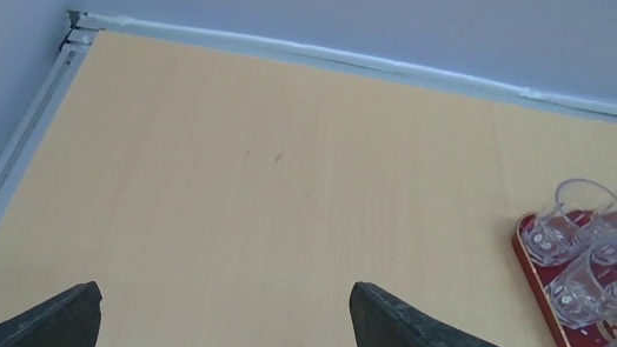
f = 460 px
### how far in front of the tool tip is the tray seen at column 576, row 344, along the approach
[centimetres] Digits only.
10.4

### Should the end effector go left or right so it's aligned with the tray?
right

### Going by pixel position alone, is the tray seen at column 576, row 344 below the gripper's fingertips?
yes

